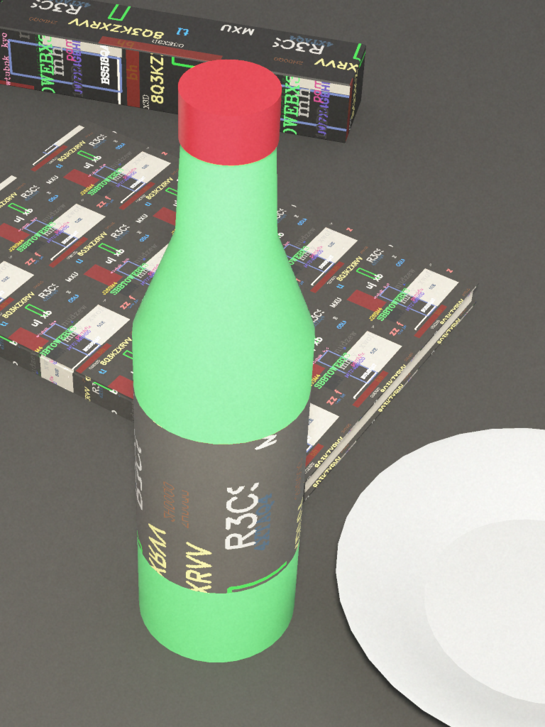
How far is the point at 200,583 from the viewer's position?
565 millimetres

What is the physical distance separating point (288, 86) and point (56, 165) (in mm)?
129

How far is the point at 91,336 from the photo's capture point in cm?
70.8

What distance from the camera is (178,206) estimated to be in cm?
48.5

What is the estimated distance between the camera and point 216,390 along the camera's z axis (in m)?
0.502

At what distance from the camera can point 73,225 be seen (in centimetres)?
76.7

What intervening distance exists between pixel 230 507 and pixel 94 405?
0.171 m

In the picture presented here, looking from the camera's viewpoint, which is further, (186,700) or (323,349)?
(323,349)

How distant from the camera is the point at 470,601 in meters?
0.616

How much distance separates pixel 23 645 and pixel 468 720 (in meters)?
0.167

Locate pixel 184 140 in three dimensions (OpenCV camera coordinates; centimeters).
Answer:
(-2.6, -6.5, 46.5)

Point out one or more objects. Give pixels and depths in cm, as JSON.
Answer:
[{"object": "bottle", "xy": [222, 384], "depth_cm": 50.1}]

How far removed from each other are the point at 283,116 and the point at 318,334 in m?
0.178

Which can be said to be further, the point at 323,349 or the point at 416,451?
the point at 323,349

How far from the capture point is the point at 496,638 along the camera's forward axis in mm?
603

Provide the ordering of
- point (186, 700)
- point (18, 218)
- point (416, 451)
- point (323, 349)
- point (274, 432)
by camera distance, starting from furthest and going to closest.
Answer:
1. point (18, 218)
2. point (323, 349)
3. point (416, 451)
4. point (186, 700)
5. point (274, 432)

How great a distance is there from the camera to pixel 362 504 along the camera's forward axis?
0.628 m

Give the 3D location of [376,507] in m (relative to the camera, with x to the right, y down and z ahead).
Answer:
(0.041, 0.057, 0.630)
